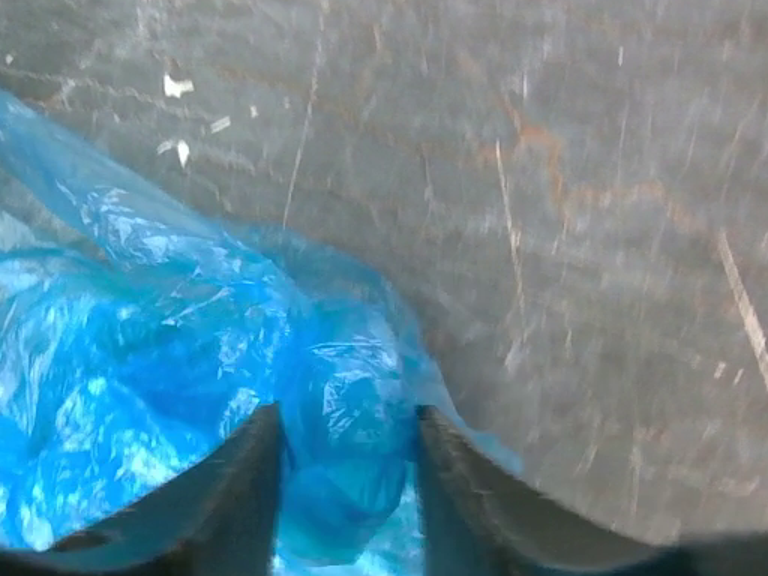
Measured at the fingertips, my distance to the trash bag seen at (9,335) is 0.123 metres.
